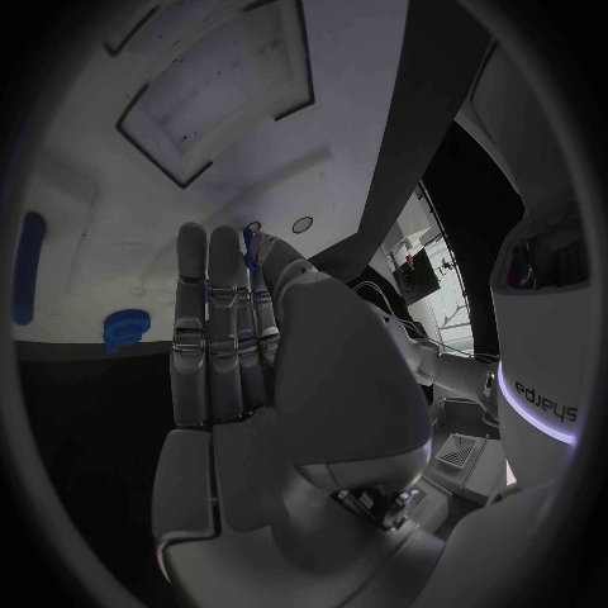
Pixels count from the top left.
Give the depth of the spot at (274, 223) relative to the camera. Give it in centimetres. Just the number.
14.3
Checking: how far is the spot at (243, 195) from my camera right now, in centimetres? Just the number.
10.3
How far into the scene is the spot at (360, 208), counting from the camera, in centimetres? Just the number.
19.0
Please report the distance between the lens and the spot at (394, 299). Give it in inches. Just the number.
54.6
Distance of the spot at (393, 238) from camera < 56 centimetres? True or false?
false
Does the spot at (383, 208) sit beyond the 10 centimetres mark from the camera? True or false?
true
